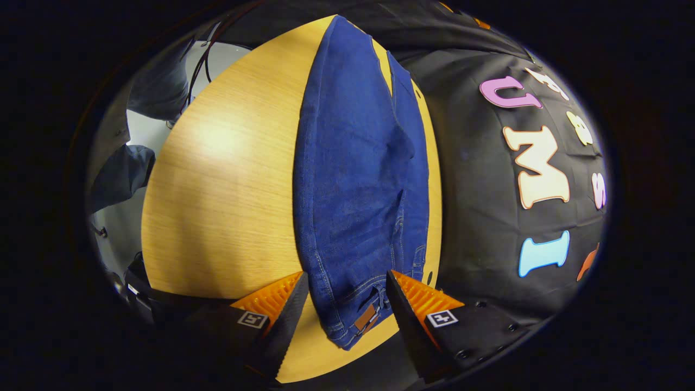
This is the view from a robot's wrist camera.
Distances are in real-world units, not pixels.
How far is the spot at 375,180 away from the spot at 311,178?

Straight line: 10.3 cm.

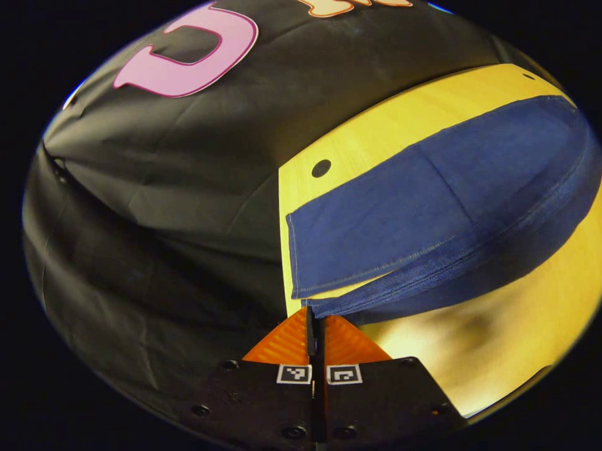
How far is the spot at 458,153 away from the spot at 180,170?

Straight line: 64.3 cm.

